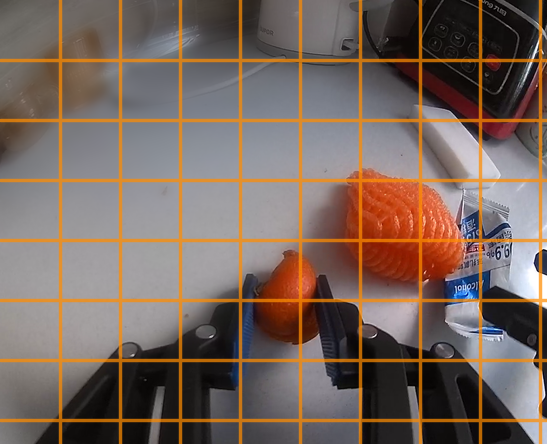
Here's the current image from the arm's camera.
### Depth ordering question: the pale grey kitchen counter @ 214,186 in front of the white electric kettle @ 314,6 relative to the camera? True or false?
True

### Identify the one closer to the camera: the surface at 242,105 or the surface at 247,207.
The surface at 247,207

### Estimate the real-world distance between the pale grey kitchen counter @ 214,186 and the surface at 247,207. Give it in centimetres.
Roughly 2.9 cm

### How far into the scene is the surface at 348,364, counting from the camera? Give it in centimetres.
Roughly 6.6 cm

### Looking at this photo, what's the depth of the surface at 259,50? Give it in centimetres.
Roughly 30.8 cm

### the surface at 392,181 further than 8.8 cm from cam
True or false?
True

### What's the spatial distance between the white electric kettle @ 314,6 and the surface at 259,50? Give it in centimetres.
Roughly 11.0 cm

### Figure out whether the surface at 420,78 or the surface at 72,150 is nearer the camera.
The surface at 72,150

